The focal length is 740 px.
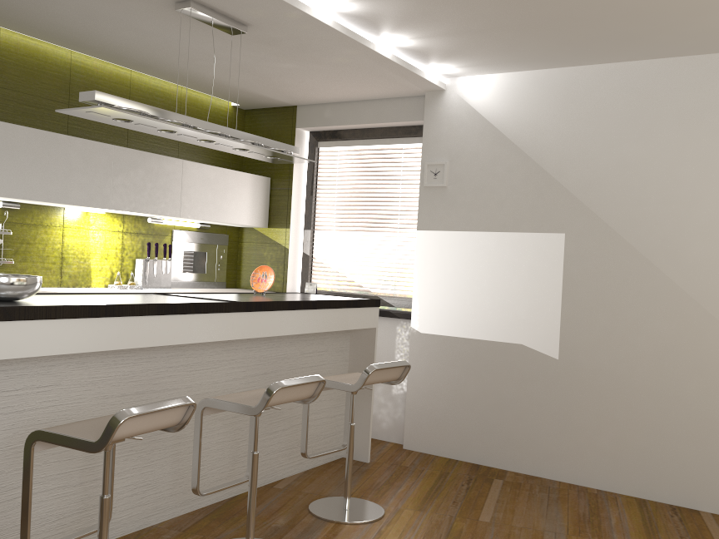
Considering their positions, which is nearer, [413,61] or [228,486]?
[228,486]

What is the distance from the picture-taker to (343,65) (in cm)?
489

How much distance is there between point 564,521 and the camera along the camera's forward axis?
4135 millimetres

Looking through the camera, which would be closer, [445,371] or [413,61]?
[413,61]

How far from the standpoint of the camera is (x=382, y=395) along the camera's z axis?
5761mm

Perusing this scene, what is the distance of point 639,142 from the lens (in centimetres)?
474

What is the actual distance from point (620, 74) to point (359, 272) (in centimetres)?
247

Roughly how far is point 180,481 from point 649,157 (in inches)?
134

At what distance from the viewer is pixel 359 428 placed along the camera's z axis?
16.7ft

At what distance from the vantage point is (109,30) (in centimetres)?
438

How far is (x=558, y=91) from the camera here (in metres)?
5.01

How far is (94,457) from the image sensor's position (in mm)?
3295

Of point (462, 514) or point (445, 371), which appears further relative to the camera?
point (445, 371)

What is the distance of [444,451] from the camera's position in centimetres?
536

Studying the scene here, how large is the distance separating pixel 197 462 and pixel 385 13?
2.58 m

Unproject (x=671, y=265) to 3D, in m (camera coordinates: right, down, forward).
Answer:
(1.92, -0.02, 4.62)

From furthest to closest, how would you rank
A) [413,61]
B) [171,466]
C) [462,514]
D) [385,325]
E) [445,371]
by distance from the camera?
[385,325]
[445,371]
[413,61]
[462,514]
[171,466]

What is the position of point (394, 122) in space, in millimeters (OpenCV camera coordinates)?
(267, -1140, 5781)

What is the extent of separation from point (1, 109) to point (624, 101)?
12.9 ft

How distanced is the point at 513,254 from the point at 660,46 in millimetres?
1565

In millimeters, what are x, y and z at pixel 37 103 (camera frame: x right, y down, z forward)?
(-2090, -1079, 4755)

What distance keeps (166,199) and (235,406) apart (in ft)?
8.53

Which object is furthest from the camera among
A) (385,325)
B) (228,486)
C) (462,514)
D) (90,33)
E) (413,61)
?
(385,325)
